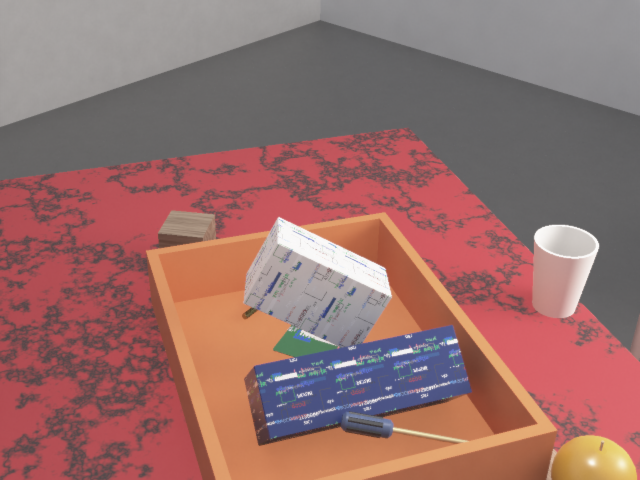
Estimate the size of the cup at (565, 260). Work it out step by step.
Actual size ≈ 10.8 cm
Edges: (563, 317), (567, 226)
Size in the image = √((567 - 563)² + (317 - 226)²) = 91 px
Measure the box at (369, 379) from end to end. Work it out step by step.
Actual size ≈ 21.1 cm
Edges: (250, 407), (461, 358)
Size in the image = √((461 - 250)² + (407 - 358)²) = 217 px
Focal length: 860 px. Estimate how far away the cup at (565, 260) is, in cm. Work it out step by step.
Distance = focal length × actual size / size in the image = 860 × 10.8 / 91 = 102.1 cm
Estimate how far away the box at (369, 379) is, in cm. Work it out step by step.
Distance = focal length × actual size / size in the image = 860 × 21.1 / 217 = 83.6 cm
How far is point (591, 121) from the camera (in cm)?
367.5
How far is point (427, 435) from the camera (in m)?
0.78
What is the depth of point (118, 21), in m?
3.78
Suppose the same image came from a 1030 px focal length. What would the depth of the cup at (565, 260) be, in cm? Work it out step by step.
Distance = focal length × actual size / size in the image = 1030 × 10.8 / 91 = 122.2 cm
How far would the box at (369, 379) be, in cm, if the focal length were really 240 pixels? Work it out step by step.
Distance = focal length × actual size / size in the image = 240 × 21.1 / 217 = 23.3 cm
